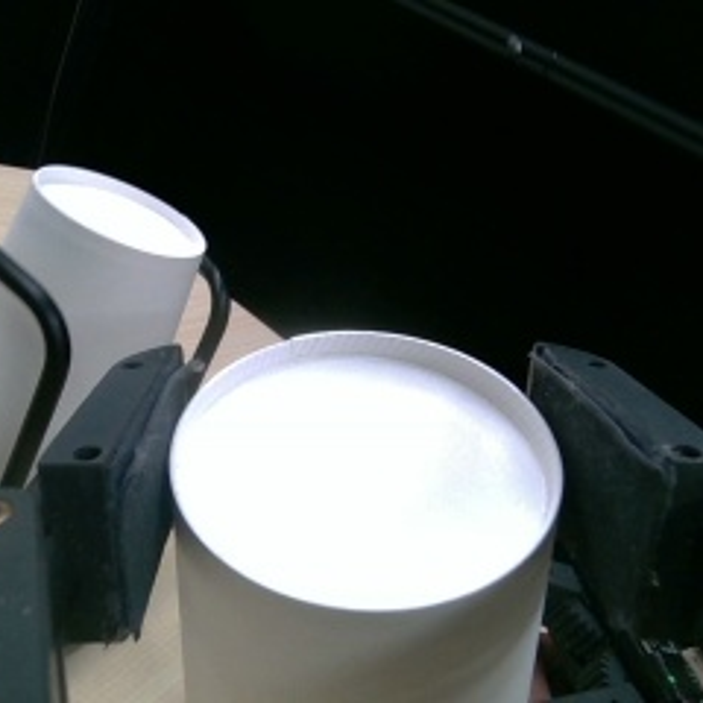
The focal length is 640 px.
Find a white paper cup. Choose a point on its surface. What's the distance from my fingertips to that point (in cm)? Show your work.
Where the fingertips would meet: at (354, 388), depth: about 11.2 cm
White paper cup: at (367, 473), depth: about 8.8 cm
Forward = object depth - fingertip depth = 8.8 - 11.2 = -2.4 cm
Right of the fingertips: about 0.0 cm
Down from the fingertips: about 1.0 cm
Straight-line distance = sqrt(forward^2 + right^2 + down^2) = sqrt((-2.4)^2 + 0.0^2 + 1.0^2) = 2.6 cm
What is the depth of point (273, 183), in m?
1.19
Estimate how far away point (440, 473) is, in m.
0.09
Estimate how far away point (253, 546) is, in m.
0.08
